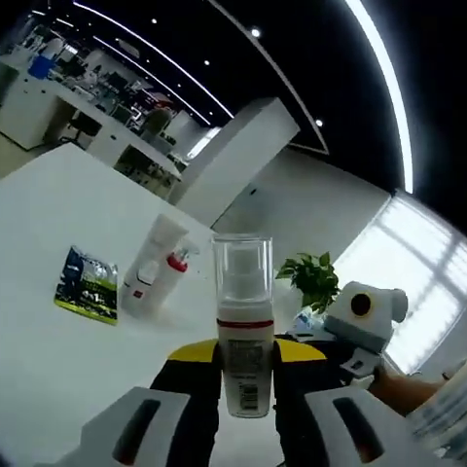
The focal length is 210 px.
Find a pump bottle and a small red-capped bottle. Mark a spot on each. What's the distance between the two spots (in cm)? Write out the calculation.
Pump bottle: pixel (244, 343), depth ≈ 9.3 cm
Small red-capped bottle: pixel (174, 265), depth ≈ 34.6 cm
Gap across the image ≈ 12.3 cm
Depth gap = 34.6 − 9.3 = 25.3 cm
Straight-line distance = √(gap across the image² + depth gap²) = √(12.3² + 25.3²) = 28.1 cm
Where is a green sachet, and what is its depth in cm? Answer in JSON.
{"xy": [87, 284], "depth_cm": 28.2}
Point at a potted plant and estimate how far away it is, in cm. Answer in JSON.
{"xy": [312, 280], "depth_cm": 100.6}
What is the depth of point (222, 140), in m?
2.64
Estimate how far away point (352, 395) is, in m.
0.05
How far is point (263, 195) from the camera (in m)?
3.61
